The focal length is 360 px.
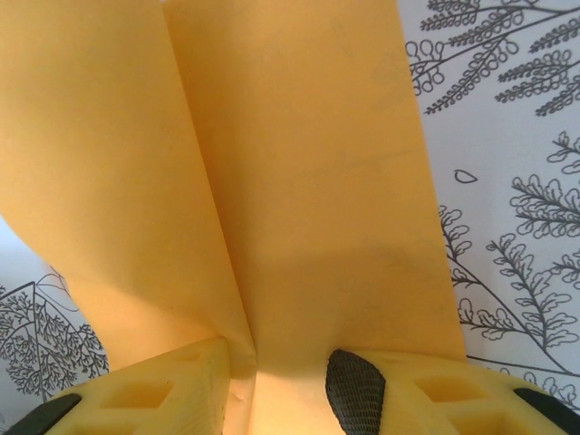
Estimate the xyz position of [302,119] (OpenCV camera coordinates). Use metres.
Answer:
(0.002, -0.020, 0.074)

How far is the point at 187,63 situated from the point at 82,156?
0.03 metres

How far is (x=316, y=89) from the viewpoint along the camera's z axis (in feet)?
0.23

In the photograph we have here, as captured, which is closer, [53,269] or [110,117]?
[110,117]

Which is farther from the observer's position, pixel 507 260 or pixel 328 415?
pixel 328 415

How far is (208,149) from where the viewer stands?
0.08 metres

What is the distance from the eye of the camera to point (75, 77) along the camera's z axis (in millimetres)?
77

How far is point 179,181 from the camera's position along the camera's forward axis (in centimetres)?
8.0

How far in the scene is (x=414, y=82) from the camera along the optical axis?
0.07 meters

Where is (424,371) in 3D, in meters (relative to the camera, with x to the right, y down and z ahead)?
(0.027, 0.031, 0.071)

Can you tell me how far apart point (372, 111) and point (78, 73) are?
0.06 meters

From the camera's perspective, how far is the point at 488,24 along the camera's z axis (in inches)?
2.41

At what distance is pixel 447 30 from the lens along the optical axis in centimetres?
6.3

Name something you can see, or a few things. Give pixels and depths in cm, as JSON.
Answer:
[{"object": "sheet", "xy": [299, 181], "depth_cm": 7.7}]

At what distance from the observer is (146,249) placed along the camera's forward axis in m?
0.09

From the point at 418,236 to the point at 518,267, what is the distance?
20 mm

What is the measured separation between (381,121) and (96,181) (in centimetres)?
6.7
